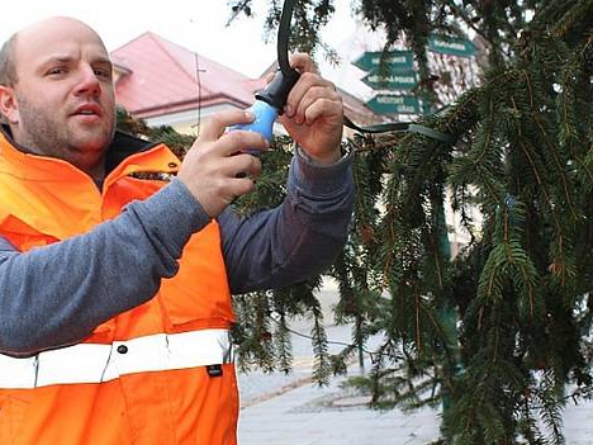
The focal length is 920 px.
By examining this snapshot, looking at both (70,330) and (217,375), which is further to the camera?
(217,375)

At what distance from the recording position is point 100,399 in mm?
1520

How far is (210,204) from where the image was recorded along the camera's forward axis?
131 centimetres

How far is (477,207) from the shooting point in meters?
1.92

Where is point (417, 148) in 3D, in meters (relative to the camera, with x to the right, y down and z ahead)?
(0.26, -0.16, 1.98)

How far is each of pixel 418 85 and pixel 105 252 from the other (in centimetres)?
215

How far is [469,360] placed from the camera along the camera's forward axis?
222cm

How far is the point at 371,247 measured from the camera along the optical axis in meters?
2.12

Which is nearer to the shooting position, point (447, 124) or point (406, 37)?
point (447, 124)

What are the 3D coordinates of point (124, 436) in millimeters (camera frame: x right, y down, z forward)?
(-287, 358, 1505)

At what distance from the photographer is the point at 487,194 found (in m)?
1.67

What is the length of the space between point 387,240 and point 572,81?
1.52ft

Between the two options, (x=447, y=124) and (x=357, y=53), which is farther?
(x=357, y=53)

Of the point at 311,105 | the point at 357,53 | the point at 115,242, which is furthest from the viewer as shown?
the point at 357,53

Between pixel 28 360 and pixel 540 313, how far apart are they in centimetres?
92

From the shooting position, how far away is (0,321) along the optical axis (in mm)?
1323

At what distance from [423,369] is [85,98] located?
202 centimetres

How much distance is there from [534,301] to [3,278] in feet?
3.03

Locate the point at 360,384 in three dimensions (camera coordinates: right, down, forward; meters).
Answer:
(0.26, 0.66, 3.71)

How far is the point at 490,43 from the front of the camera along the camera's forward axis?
337 cm

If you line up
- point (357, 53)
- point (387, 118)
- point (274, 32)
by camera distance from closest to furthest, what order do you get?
point (274, 32)
point (357, 53)
point (387, 118)

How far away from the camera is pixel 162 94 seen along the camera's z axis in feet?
12.7

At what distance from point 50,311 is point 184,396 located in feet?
1.20
